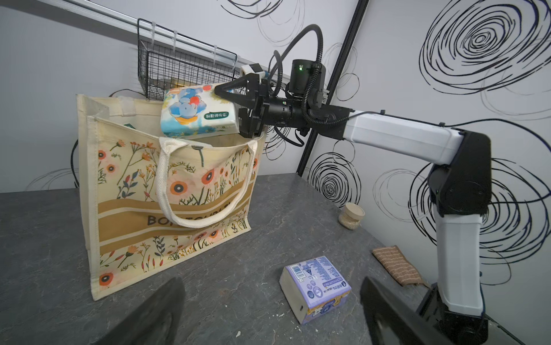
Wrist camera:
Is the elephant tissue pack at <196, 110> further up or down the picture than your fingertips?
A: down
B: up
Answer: B
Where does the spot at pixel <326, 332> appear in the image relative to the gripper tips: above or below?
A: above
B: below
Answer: B
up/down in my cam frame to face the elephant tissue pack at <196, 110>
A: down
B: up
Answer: B
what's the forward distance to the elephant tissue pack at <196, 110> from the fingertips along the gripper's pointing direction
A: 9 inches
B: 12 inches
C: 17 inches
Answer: B
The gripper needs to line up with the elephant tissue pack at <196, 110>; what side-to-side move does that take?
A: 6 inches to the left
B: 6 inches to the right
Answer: A
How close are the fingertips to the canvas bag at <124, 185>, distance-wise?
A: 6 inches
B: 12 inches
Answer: B
